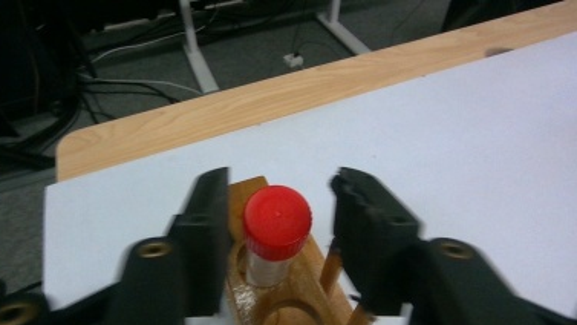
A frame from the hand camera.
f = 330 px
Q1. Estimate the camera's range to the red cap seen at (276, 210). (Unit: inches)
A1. 3.5

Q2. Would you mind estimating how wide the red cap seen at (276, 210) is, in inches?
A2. 0.7

